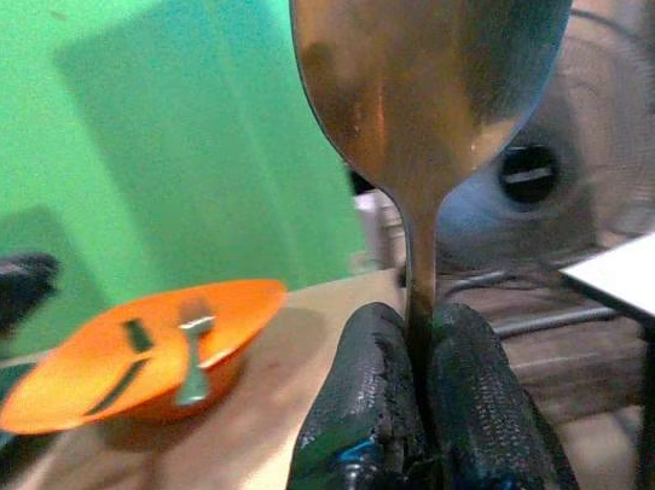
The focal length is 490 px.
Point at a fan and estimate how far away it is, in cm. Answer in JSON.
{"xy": [556, 208], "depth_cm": 77.3}
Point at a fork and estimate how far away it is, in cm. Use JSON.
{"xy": [196, 316], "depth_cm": 43.9}
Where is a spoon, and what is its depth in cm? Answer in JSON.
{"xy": [421, 87], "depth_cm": 9.0}
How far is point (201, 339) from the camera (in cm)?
41.4
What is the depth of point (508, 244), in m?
0.829
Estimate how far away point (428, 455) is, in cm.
6.4
